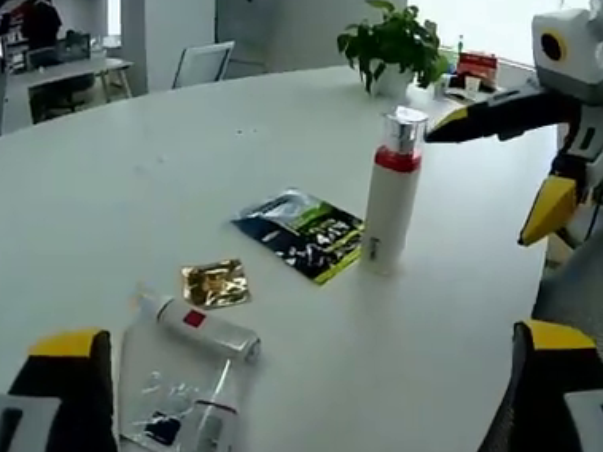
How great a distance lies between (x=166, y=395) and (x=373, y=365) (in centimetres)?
16.2

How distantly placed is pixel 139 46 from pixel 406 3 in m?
2.265

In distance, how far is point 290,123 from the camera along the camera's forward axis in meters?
0.753

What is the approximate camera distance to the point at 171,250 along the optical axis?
14.15 inches

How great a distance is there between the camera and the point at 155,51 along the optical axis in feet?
7.741

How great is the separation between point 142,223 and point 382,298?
0.989 ft

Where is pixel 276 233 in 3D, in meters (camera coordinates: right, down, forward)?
(-0.030, 0.009, 0.395)

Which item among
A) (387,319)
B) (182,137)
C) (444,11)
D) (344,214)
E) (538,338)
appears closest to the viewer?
(538,338)

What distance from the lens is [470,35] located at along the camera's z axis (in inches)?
76.84

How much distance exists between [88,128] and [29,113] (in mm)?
1612

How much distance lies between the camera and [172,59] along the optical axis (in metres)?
2.526

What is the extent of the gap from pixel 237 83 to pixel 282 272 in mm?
1015

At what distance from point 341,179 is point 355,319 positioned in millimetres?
278

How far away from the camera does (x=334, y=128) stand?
2.427 feet

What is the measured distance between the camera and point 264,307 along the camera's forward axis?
303 mm

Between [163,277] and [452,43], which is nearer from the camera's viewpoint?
[163,277]

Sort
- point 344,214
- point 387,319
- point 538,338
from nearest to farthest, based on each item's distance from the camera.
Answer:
point 538,338, point 387,319, point 344,214

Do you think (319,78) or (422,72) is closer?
(422,72)

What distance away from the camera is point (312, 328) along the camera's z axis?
11.22 inches

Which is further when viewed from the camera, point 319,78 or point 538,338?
point 319,78

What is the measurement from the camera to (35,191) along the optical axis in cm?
43.9

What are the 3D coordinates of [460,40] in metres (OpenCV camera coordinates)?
(0.878, -0.986, 1.477)

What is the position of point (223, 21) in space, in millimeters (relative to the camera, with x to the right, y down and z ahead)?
(-934, -2328, 3284)
